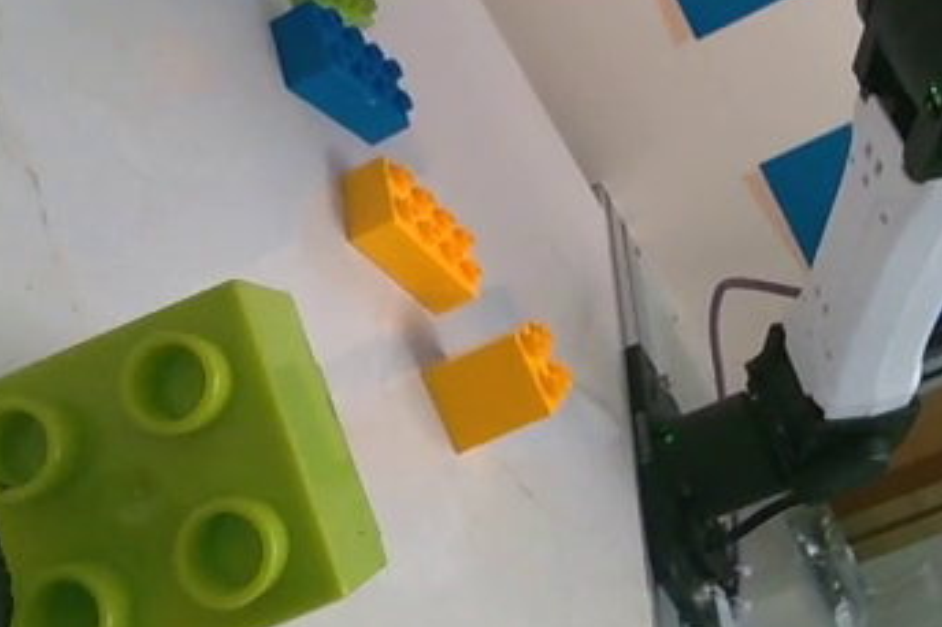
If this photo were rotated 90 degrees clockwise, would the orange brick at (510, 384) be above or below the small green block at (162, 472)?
Below
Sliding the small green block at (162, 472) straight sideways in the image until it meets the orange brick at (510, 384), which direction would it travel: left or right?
Right
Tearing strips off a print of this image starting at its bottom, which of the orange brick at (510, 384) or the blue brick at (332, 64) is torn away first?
The orange brick
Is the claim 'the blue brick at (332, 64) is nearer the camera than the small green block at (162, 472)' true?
No
